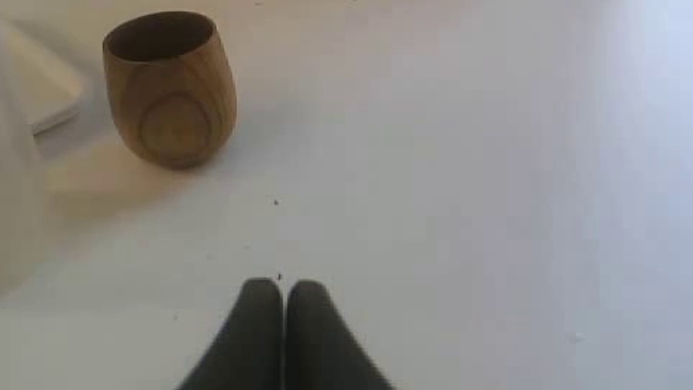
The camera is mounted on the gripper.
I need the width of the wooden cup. approximately 77 mm
